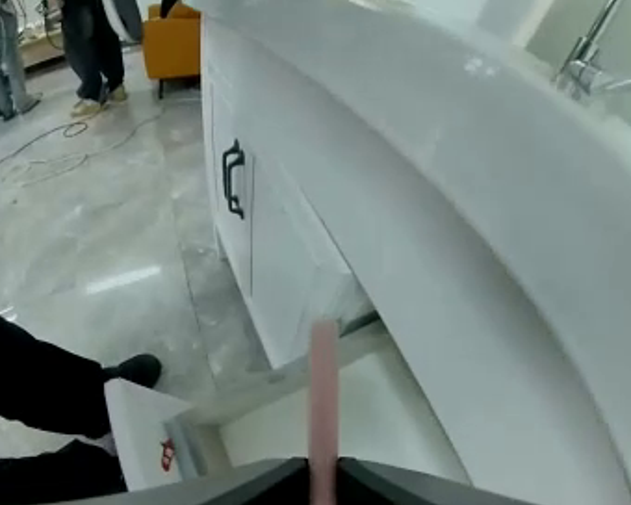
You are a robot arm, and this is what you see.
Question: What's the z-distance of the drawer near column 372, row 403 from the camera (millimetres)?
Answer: around 238 mm

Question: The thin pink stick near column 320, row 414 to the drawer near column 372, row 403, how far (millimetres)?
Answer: around 174 mm

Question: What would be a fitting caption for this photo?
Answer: A wrist camera looks down at white cabinetry in a room with a shiny tiled floor.

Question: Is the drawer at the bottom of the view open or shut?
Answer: The drawer is open.

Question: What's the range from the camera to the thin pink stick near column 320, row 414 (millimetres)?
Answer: around 95 mm

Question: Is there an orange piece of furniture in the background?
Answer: Yes, there is.

